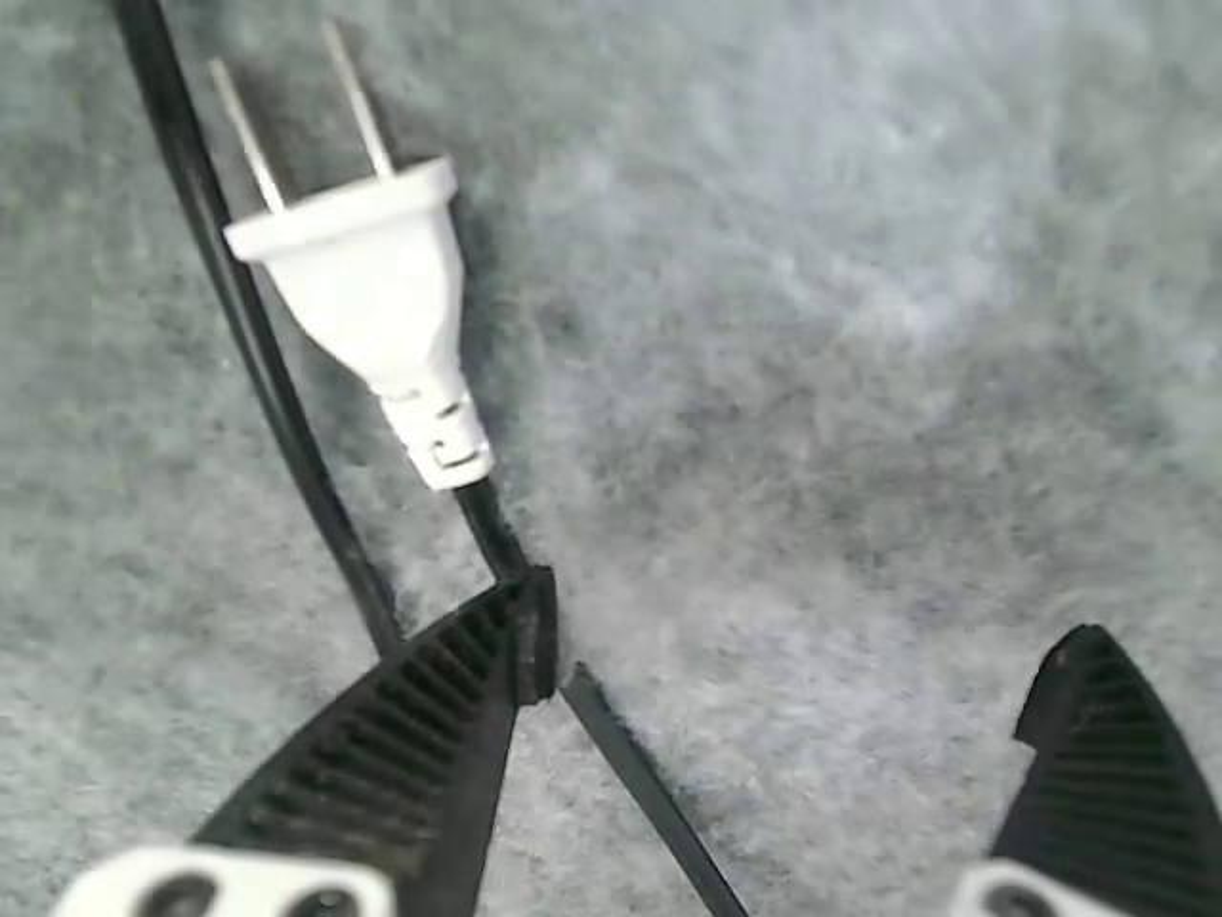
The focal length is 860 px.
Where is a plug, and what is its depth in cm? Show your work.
Pixel: (363, 258)
Opposite edges: (294, 315), (455, 180)
Span in the image = sqrt((455 - 294)**2 + (315 - 180)**2) = 210 px
Real span ~ 2.3 cm
Distance = focal length * real span / span in the image = 860 * 2.3 / 210 = 9.4 cm
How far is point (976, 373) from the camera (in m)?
0.107
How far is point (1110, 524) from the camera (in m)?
0.118
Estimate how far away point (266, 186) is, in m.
0.094
